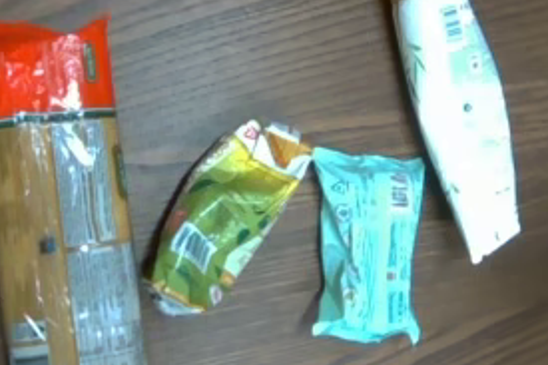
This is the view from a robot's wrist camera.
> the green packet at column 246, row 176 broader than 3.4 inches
No.
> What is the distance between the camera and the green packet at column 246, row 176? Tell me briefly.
Depth: 16.2 inches.
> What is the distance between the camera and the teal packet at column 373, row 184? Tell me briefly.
About 17.4 inches from the camera.
